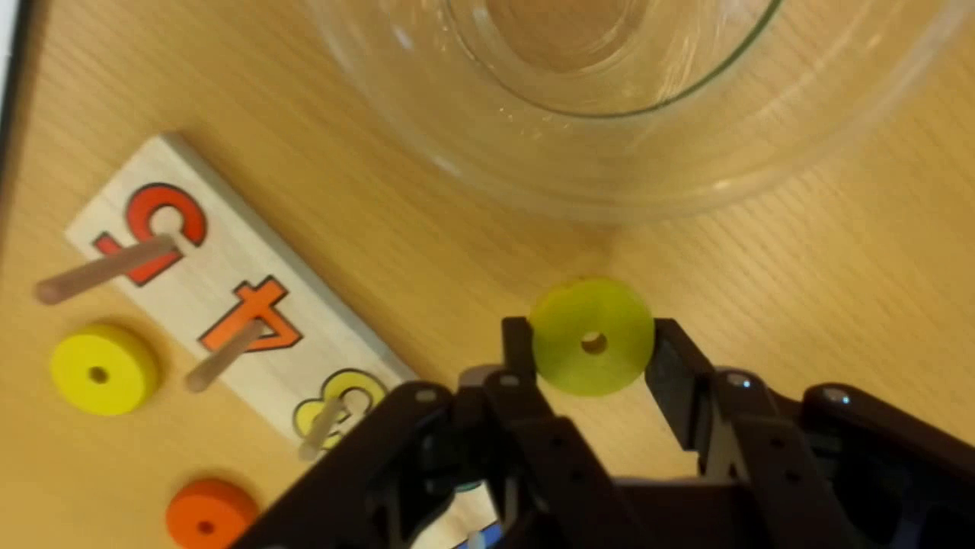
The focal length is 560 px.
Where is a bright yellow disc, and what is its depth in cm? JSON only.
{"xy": [110, 358], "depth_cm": 21.2}
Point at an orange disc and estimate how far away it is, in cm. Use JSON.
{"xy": [209, 504], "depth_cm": 23.5}
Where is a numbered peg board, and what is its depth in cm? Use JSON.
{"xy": [312, 348], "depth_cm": 20.6}
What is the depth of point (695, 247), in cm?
19.6
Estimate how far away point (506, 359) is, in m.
0.141
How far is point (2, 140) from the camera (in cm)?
19.3
